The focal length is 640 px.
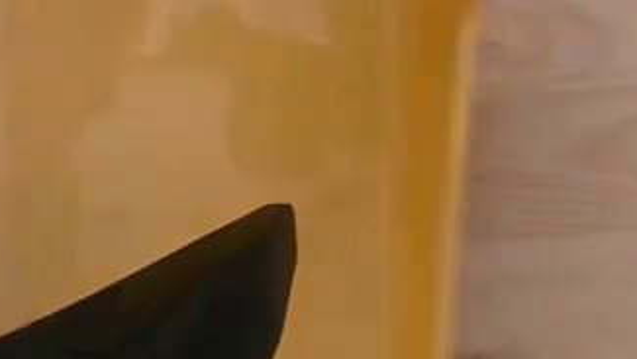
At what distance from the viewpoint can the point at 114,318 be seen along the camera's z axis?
0.073 meters

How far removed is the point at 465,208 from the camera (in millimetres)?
182

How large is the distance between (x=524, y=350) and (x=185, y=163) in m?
0.115

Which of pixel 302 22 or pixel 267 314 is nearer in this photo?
pixel 267 314

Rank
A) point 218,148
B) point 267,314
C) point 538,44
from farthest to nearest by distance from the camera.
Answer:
point 218,148, point 538,44, point 267,314

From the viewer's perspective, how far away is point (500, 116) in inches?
6.81

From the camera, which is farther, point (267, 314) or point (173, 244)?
point (173, 244)

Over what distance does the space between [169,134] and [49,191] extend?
0.038m

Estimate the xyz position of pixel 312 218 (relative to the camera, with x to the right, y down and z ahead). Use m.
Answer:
(-0.001, 0.011, 0.187)

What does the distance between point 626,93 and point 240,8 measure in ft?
0.361

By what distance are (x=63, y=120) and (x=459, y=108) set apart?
10.9 centimetres

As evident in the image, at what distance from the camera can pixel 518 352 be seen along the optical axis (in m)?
0.193

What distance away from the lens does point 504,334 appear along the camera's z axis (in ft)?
0.630

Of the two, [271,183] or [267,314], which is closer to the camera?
[267,314]

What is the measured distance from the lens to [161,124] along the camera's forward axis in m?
0.187

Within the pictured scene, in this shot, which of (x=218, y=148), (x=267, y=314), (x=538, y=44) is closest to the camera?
(x=267, y=314)

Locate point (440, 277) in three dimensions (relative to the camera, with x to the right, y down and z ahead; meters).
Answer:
(0.036, 0.029, 0.188)

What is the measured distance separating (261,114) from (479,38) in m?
0.064

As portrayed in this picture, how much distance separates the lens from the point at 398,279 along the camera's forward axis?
7.46 inches

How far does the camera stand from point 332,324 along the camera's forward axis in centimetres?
19.4

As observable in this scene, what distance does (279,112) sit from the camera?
182 mm

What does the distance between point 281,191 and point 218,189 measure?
0.018 meters

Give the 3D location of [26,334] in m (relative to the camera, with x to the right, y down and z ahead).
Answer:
(-0.028, 0.015, 0.071)
